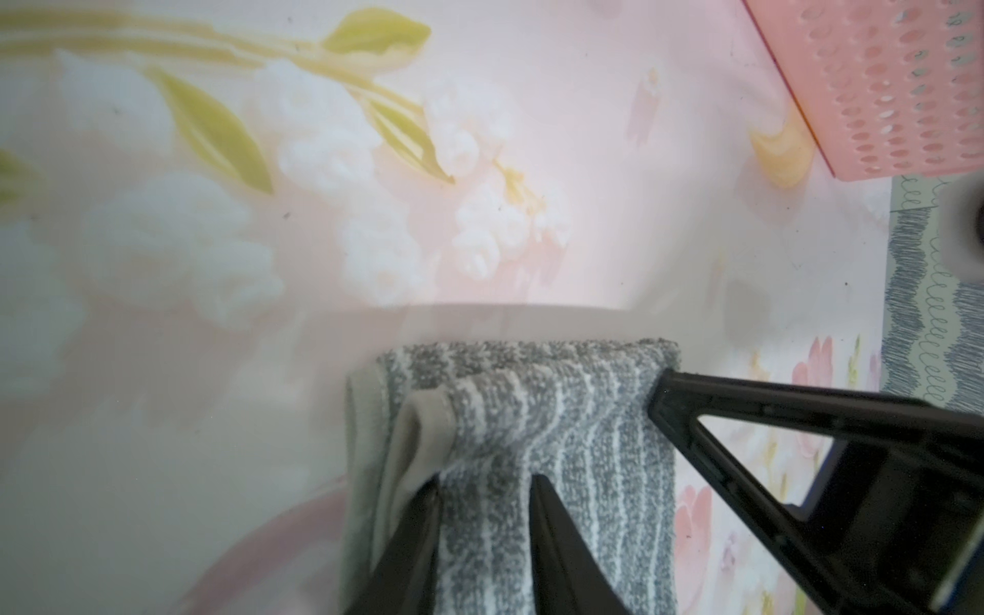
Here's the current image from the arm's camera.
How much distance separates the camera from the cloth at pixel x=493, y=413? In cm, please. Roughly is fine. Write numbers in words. nine centimetres
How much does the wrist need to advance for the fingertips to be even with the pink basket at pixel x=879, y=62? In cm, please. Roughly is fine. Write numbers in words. seventeen centimetres
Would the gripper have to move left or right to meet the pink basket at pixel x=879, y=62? right
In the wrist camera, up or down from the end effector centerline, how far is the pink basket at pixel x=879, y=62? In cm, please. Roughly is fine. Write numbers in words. up: eleven centimetres
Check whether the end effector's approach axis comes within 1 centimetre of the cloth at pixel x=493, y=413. no
